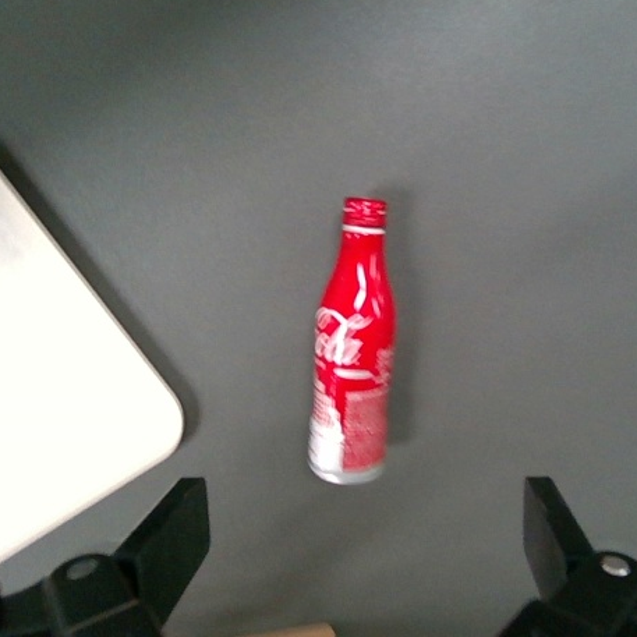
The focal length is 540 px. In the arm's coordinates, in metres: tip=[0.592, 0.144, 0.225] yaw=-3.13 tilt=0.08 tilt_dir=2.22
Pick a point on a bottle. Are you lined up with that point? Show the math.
Bottle: pixel (354, 364)
Going straight down, the gripper lands at: (365, 336)
Error right in the picture ≈ -0.007 m
Error up in the picture ≈ -0.017 m
Picture right, in the arm's axes = (cos(yaw), sin(yaw)) = (cos(-3.13), sin(-3.13)) = (-1.000, -0.012)
Picture up, in the arm's axes = (-sin(yaw), cos(yaw)) = (0.012, -1.000)
Move = error right × picture right + error up × picture up = -0.007 × (-1.000, -0.012) + (-0.017) × (0.012, -1.000) = (0.007, 0.017) m
Goal = tip + move = (0.592, 0.144) + (0.007, 0.017) = (0.599, 0.161) m
Length of the move = √(0.007² + 0.017²) = 0.018 m
Lined up (within 0.02 m)? 0.018 < 0.02, so yes
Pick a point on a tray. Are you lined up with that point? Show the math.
Tray: pixel (67, 428)
Going straight down, the gripper lands at: (365, 336)
Error right in the picture ≈ -0.219 m
Error up in the picture ≈ -0.074 m
Picture right, in the arm's axes = (cos(yaw), sin(yaw)) = (cos(-3.13), sin(-3.13)) = (-1.000, -0.012)
Picture up, in the arm's axes = (-sin(yaw), cos(yaw)) = (0.012, -1.000)
Move = error right × picture right + error up × picture up = -0.219 × (-1.000, -0.012) + (-0.074) × (0.012, -1.000) = (0.218, 0.077) m
Goal = tip + move = (0.592, 0.144) + (0.218, 0.077) = (0.810, 0.221) m
Length of the move = √(0.218² + 0.077²) = 0.231 m
Lined up (within 0.02 m)? 0.231 ≥ 0.02, so no
